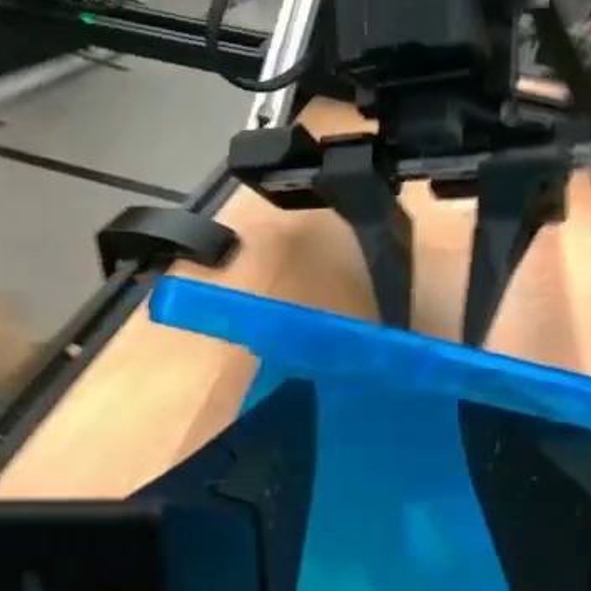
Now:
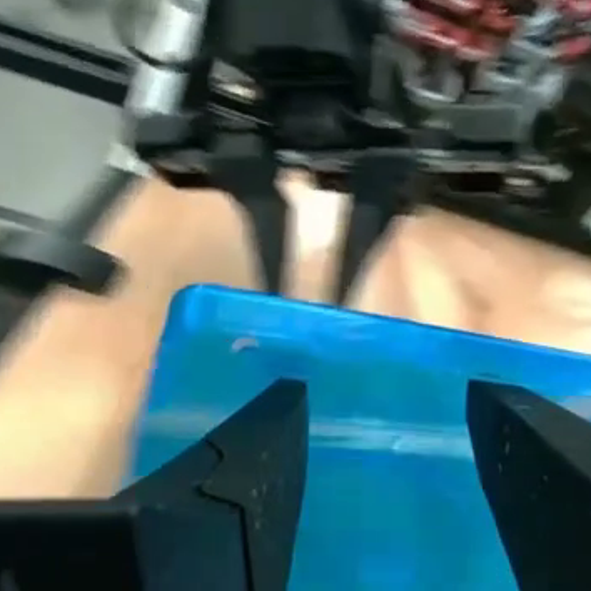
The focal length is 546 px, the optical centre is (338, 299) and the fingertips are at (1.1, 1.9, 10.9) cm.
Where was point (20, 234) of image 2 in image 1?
[145, 211]
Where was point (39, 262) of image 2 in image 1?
[160, 237]
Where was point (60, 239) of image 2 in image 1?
[186, 214]
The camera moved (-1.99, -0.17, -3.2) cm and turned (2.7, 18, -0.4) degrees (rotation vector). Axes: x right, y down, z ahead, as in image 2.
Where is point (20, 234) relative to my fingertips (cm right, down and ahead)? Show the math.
Same point in image 1: (145, 211)
Lens distortion: small
Corrected for the turn = (145, 211) rotated by (-2.7, -18, 0.4) degrees = (-77, 221)
Disparity in x = -77 − 20 = -97 px
Pixels from centre = -77 − 338 = -415 px
Depth = (focal length × move right − pixels from centre × move ahead) / disparity = (546 × (-1.99) − (-415) × (-3.2)) / (-97) = (-1086.54 − 1328) / (-97) = -2414.54 / (-97) = 24.9 cm
Right of the camera = (x − centre x) × depth / focal length = (20 − 338) × 24.9 / 546 = -14.5 cm
Down from the camera = (y − centre y) × depth / focal length = (234 − 299) × 24.9 / 546 = -3.0 cm
From the fingertips = (right, down, depth) − fingertips = (-14.5, -3.0, 24.9) − (1.1, 1.9, 10.9) = (-15.6, -4.9, 14.0) cm
If I closed now, would that point be between the fingertips? no
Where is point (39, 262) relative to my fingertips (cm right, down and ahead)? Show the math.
Same point in image 1: (160, 237)
Lens distortion: small
Corrected for the turn = (160, 237) rotated by (-2.7, -18, 0.4) degrees = (-58, 252)
Disparity in x = -58 − 39 = -97 px
Pixels from centre = -58 − 338 = -396 px
Depth = (focal length × move right − pixels from centre × move ahead) / disparity = (546 × (-1.99) − (-396) × (-3.2)) / (-97) = (-1086.54 − 1267.2) / (-97) = -2353.74 / (-97) = 24.3 cm
Right of the camera = (x − centre x) × depth / focal length = (39 − 338) × 24.3 / 546 = -13.3 cm
Down from the camera = (y − centre y) × depth / focal length = (262 − 299) × 24.3 / 546 = -1.6 cm
From the fingertips = (right, down, depth) − fingertips = (-13.3, -1.6, 24.3) − (1.1, 1.9, 10.9) = (-14.4, -3.5, 13.4) cm
If I closed now, would that point be between the fingertips? no
